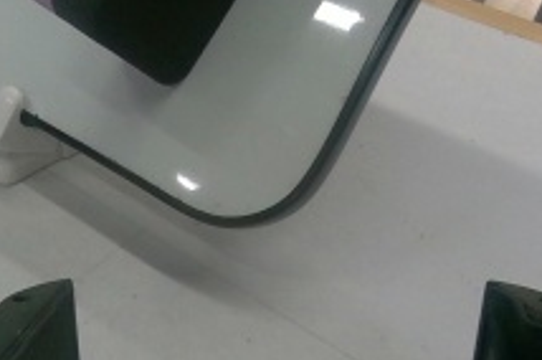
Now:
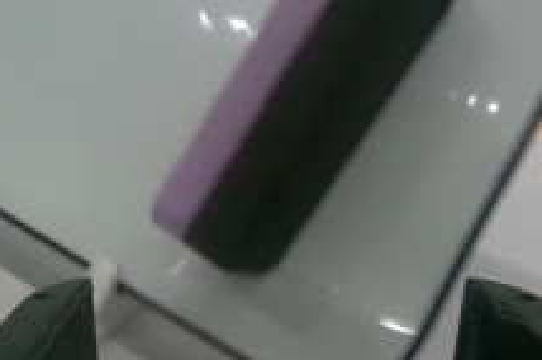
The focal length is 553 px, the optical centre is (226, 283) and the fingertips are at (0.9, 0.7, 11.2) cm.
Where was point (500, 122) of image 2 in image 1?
out of view
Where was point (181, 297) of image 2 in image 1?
[88, 123]
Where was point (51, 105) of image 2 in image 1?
out of view
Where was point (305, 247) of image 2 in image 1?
[215, 53]
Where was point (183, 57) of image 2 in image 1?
out of view
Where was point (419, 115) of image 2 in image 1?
out of view
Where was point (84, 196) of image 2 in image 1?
out of view
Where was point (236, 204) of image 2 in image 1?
out of view
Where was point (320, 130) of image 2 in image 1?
out of view
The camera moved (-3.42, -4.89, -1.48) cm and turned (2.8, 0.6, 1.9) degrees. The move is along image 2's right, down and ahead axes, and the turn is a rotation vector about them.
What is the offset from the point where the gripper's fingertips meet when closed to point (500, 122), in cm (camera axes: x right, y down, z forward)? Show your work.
Match in image 1: out of view, so can't triangulate
Depth by eye ≈ 16.5 cm
Right of the camera = (x - centre x) × depth / focal length = (500 - 226) × 16.5 / 553 = 8.2 cm
Down from the camera = (y - centre y) × depth / focal length = (122 - 283) × 16.5 / 553 = -4.8 cm
From the fingertips = (right, down, depth) - fingertips = (8.2, -4.8, 16.5) - (0.9, 0.7, 11.2) = (7.3, -5.5, 5.3) cm
Between the fingers? no
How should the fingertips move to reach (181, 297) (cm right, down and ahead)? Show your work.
Match in image 1: (88, 123)
Lens distortion: small
Without the rotation = (88, 123) rotated by (-2.8, -0.6, -1.9) degrees = (79, 156)
Parallax in y = 156 - 297 = -141 px
Pixels from centre = 156 - 283 = -127 px
Depth = (focal length × move down - pixels from centre × move ahead) / parallax = (553 × (-4.89) - (-127) × (-1.48)) / (-141) = (-2704.17 - 187.96) / (-141) = -2892.13 / (-141) = 20.5 cm
Right of the camera = (x - centre x) × depth / focal length = (181 - 226) × 20.5 / 553 = -1.7 cm
Down from the camera = (y - centre y) × depth / focal length = (297 - 283) × 20.5 / 553 = 0.5 cm
From the fingertips = (right, down, depth) - fingertips = (-1.7, 0.5, 20.5) - (0.9, 0.7, 11.2) = (-2.6, -0.2, 9.3) cm
Between the fingers? no
